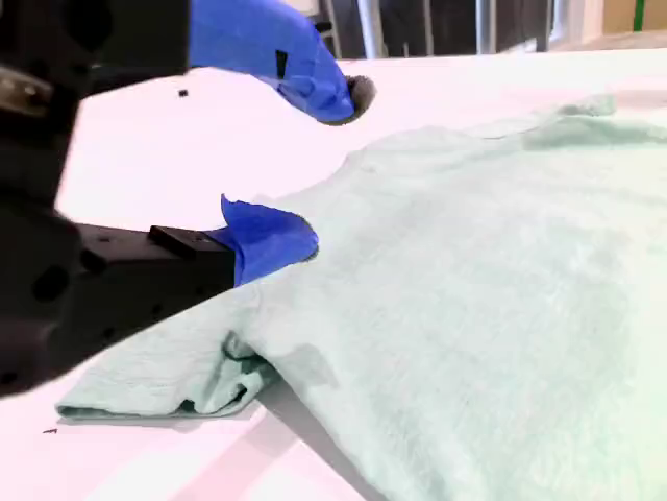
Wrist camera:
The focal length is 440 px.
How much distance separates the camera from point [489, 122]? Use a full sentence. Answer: Point [489, 122] appears at a camera distance of 34.0 centimetres.
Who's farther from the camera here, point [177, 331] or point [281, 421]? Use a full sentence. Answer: Comparing how far point [177, 331] and point [281, 421] are from the camera, the farther is point [177, 331].
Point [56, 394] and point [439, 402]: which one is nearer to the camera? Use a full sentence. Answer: Of point [439, 402] and point [56, 394], the one nearer the lens is point [439, 402].
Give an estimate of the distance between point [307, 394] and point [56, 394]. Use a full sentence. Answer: Going straight from point [307, 394] to point [56, 394] covers 9.4 centimetres.
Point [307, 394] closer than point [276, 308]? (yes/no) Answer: Yes.
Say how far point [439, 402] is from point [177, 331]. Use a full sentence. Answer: As the crow flies, point [439, 402] to point [177, 331] is 10.3 centimetres.
